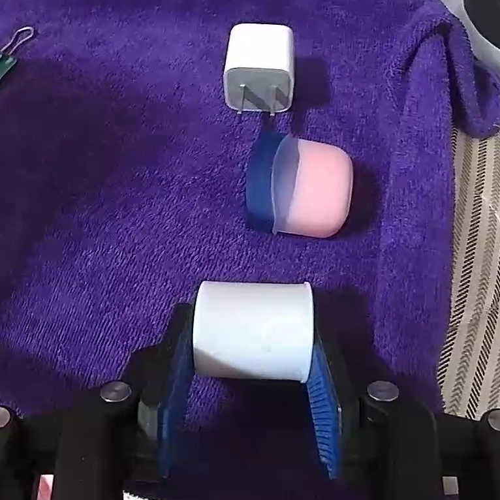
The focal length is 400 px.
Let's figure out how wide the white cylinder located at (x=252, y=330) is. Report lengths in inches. About 1.2 inches, judging by the image.
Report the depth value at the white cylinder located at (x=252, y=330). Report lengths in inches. I'd say 4.0 inches.
